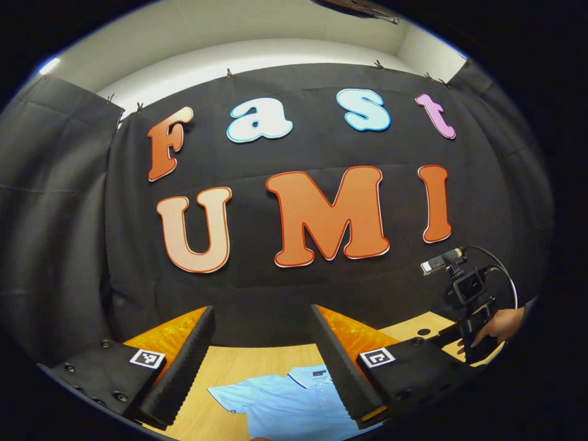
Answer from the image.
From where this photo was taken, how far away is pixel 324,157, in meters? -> 0.598 meters
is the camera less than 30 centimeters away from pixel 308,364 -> no
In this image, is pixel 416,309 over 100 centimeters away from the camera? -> no
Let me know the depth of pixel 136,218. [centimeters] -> 67.2 centimeters
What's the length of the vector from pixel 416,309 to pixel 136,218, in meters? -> 1.301 meters
